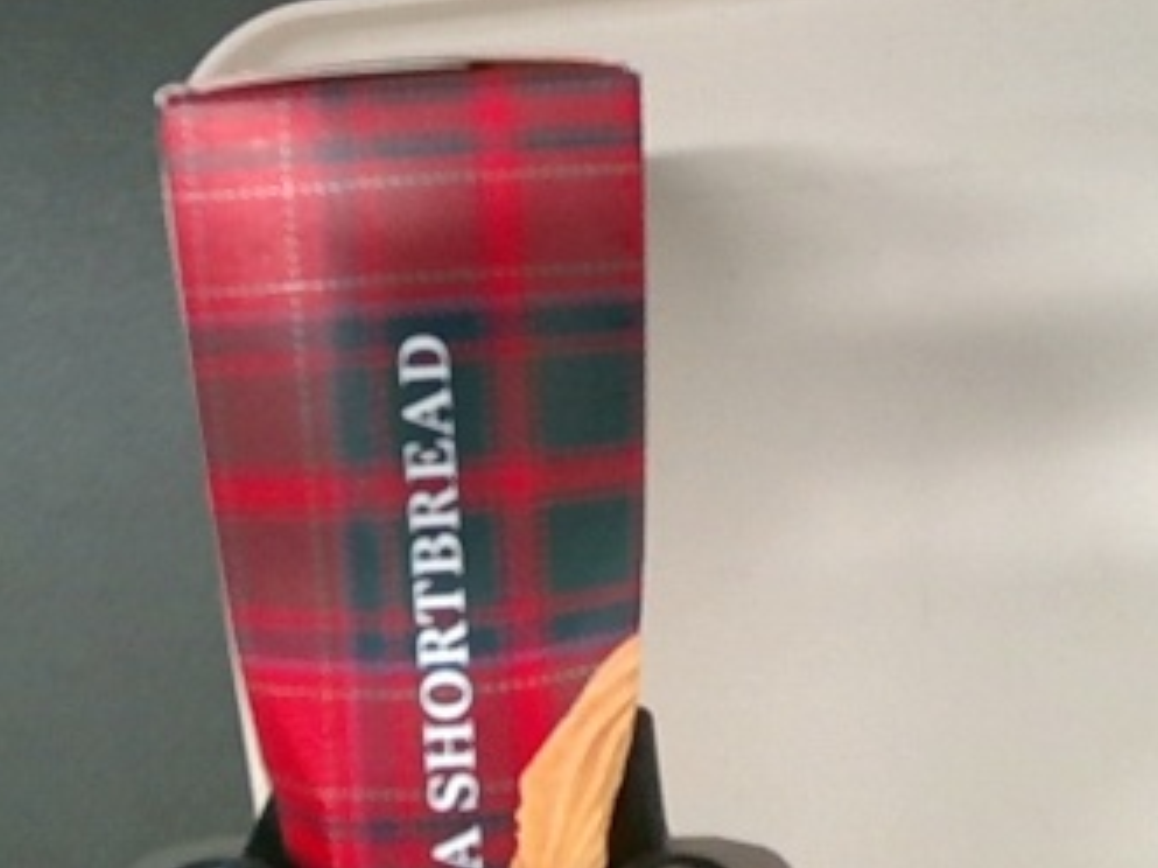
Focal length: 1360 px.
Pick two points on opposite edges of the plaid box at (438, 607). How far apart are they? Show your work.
Actual size ~ 3.6 cm
Edges: (233, 617), (638, 599)
Size in the image = sqrt((638 - 233)**2 + (617 - 599)**2) = 405 px
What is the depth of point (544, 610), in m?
0.117
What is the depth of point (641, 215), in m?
0.115
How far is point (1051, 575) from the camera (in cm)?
29.9
